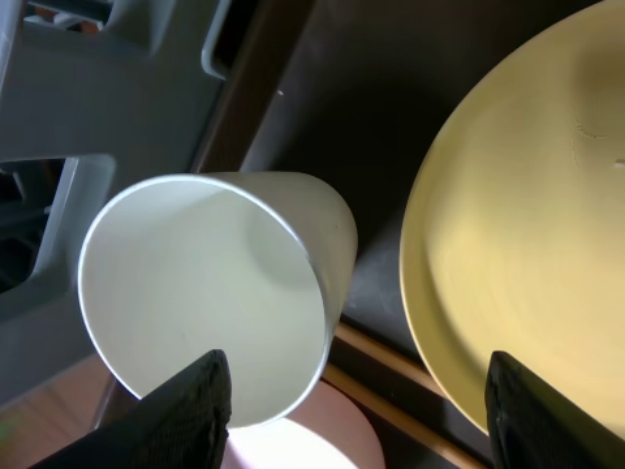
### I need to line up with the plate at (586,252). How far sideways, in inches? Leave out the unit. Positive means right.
+3.7

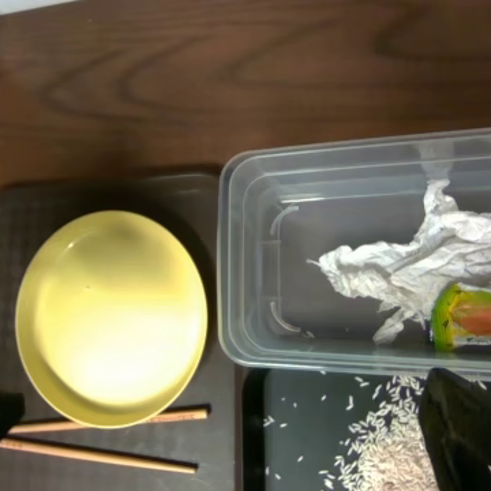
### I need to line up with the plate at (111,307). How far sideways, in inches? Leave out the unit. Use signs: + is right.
-3.1

